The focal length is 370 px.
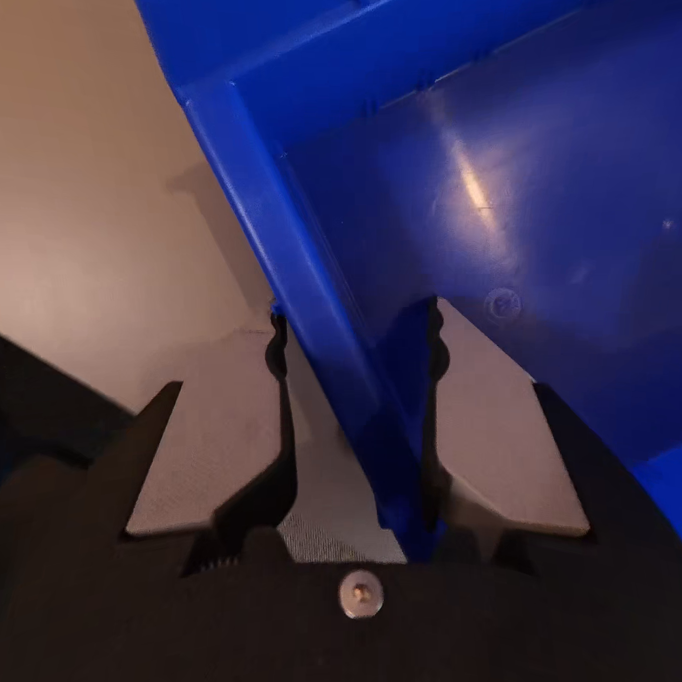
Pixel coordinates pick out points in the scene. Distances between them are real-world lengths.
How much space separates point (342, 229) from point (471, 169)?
0.06 meters

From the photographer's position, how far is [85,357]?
16.3 cm

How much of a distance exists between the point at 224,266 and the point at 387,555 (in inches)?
5.81

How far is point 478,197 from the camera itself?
0.481ft

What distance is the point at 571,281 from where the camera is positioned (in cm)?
15.0

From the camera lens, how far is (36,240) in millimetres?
156

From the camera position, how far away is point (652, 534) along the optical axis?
0.192 feet

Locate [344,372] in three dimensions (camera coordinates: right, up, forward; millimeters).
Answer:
(1, -9, 108)

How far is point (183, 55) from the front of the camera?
92 millimetres

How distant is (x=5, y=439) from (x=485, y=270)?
397 mm

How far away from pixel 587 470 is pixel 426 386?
91 mm

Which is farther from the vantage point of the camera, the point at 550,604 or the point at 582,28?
the point at 582,28

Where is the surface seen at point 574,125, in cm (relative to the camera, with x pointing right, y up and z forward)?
(9.2, 8.5, 14.2)

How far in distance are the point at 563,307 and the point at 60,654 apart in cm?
17.3

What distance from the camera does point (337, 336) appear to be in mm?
107

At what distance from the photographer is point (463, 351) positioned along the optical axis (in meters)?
0.10

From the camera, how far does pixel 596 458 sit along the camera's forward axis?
7.1 centimetres

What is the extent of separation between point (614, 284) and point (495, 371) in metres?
0.10

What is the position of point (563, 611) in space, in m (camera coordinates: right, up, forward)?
(0.029, -0.035, 0.047)

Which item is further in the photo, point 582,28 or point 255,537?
point 582,28
